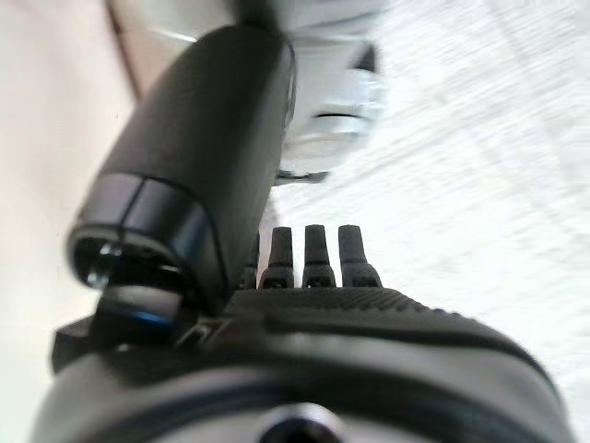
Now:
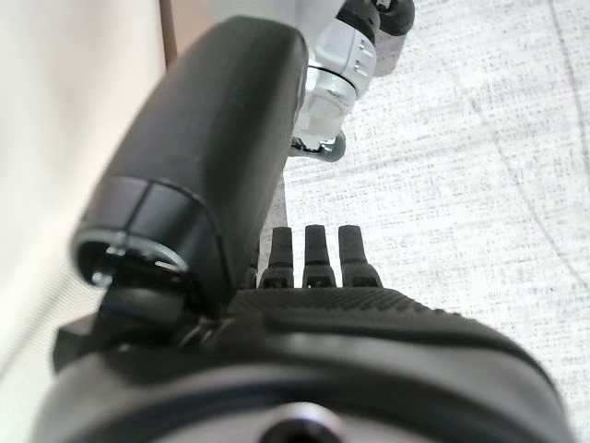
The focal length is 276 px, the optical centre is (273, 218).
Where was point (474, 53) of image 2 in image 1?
[426, 52]
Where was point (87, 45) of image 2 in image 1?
[70, 141]
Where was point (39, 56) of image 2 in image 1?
[22, 168]
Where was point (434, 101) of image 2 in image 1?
[402, 103]
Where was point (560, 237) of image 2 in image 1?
[551, 202]
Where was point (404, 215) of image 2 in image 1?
[402, 216]
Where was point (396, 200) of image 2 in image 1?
[392, 204]
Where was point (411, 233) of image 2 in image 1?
[414, 232]
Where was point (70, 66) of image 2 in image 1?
[58, 169]
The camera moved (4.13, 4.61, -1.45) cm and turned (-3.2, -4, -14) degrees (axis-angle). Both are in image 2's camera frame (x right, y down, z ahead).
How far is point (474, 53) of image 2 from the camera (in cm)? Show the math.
Same point in image 1: (426, 52)
Lens distortion: small
Corrected for the turn = (426, 52) rotated by (3.2, 4, 14) degrees = (499, 70)
Parallax in x = 499 - 474 = 25 px
Pixels from centre = 499 - 273 = 226 px
Depth = (focal length * move right - pixels from centre * move ahead) / parallax = (276 * 4.13 - 226 * (-1.45)) / 25 = (1139.88 - (-327.7)) / 25 = 1467.58 / 25 = 58.7 cm
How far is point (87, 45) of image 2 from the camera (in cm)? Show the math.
Same point in image 1: (70, 141)
Lens distortion: small
Corrected for the turn = (70, 141) rotated by (3.2, 4, 14) degrees = (120, 84)
Parallax in y = 84 - 45 = 39 px
Pixels from centre = 84 - 218 = -134 px
Depth = (focal length * move down - pixels from centre * move ahead) / parallax = (276 * 4.61 - (-134) * (-1.45)) / 39 = (1272.36 - 194.3) / 39 = 1078.06 / 39 = 27.6 cm
